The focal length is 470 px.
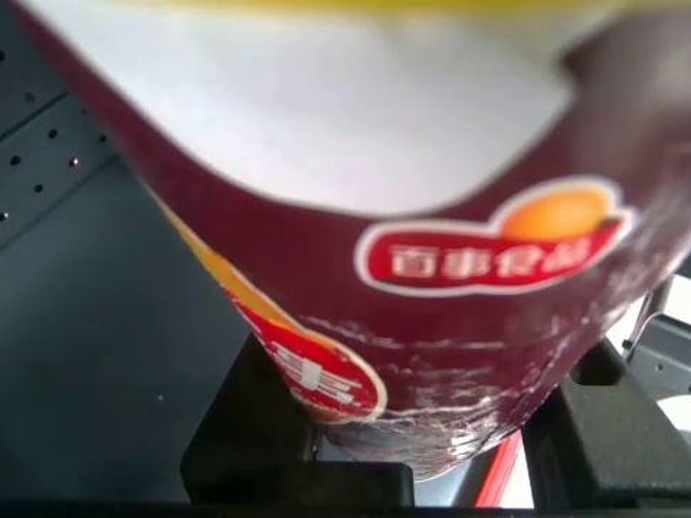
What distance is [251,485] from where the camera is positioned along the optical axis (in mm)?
69

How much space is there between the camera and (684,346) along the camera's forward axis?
0.413m

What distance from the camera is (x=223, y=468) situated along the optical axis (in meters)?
0.070

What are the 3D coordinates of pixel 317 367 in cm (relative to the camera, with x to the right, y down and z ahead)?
(-0.3, 1.4, 6.0)

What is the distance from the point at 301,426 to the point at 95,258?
0.874 ft

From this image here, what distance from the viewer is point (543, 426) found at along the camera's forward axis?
8.1cm

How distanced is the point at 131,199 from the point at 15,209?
0.208 ft

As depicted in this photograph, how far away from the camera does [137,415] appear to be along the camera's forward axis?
25.1 centimetres

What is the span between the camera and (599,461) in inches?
2.59

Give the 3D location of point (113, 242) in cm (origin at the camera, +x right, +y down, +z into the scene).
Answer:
(-14.5, -1.0, 30.4)

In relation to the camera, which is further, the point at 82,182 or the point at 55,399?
the point at 82,182

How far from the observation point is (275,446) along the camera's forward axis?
7.4 centimetres

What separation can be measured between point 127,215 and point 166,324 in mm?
84

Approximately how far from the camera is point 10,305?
0.277 metres

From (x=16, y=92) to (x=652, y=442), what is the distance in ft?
1.036
